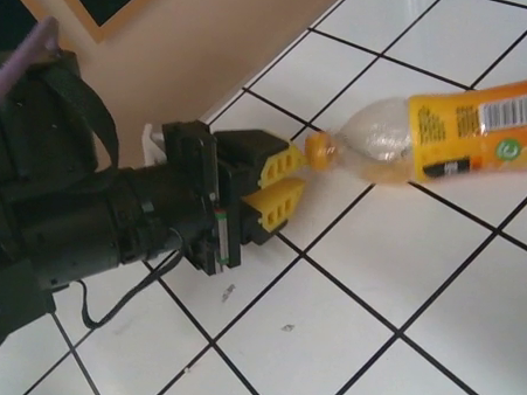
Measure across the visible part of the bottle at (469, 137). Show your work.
Physical span ≈ 5.4 cm
Opposite edges: (463, 92), (474, 171)
Apparent span = √((474 - 463)² + (171 - 92)²) = 80 px
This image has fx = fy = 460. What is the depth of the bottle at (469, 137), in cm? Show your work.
Distance = focal length · physical span / apparent span = 460 · 5.4 / 80 = 31.1 cm
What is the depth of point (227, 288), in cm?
38.3
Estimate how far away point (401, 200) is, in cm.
36.0
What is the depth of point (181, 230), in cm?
28.3
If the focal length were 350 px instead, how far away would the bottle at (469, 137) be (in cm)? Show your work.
Distance = focal length · physical span / apparent span = 350 · 5.4 / 80 = 23.6 cm
